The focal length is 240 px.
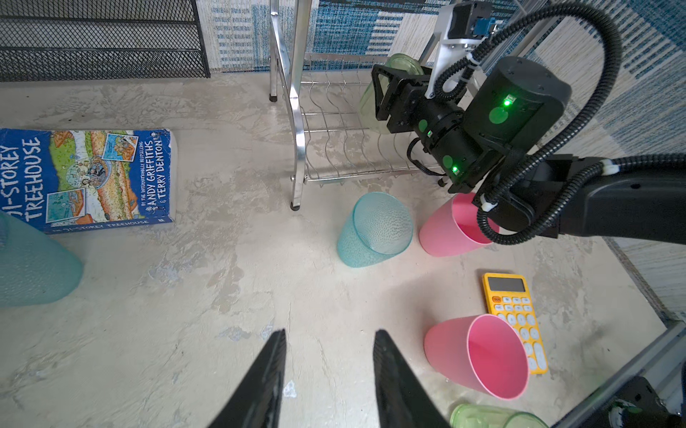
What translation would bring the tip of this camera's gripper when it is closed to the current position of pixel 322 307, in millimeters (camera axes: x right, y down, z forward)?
(-9, 85, 251)

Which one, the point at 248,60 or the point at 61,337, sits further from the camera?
the point at 248,60

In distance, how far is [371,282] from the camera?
37.6 centimetres

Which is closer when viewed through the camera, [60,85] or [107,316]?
[107,316]

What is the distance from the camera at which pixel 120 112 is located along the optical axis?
398 mm

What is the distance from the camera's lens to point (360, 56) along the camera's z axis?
0.590 metres

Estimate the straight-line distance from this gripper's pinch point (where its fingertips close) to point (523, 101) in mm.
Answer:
247

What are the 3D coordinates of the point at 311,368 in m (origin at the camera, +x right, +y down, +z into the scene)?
(-0.023, 0.196, 0.311)

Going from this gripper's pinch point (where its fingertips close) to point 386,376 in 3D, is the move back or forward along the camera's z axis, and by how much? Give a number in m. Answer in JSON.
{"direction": "back", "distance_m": 0.020}

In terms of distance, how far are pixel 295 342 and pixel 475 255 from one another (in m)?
0.350

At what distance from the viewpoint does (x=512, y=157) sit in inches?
9.40

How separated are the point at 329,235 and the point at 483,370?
26.8cm

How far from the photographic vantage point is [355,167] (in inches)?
18.18

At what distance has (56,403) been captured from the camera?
0.248 m

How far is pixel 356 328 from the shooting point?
34.4cm

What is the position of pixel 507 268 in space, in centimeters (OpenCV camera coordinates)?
(33.3, 10.7, 44.6)

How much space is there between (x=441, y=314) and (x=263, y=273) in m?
0.285

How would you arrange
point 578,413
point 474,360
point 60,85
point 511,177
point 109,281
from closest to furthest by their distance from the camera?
point 511,177
point 109,281
point 474,360
point 578,413
point 60,85

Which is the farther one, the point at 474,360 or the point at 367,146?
the point at 367,146

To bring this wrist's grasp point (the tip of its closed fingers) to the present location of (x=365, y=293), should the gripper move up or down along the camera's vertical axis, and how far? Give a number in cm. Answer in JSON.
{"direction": "down", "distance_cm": 7.3}

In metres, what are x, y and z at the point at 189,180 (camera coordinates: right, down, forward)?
(-0.219, -0.039, 0.377)

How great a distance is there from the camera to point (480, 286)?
41.7 centimetres

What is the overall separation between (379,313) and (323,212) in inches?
6.75

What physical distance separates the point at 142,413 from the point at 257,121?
41.6 cm

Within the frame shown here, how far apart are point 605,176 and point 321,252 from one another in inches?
12.75

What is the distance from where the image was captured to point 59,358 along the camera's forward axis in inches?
10.31

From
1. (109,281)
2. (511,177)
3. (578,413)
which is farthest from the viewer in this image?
(578,413)
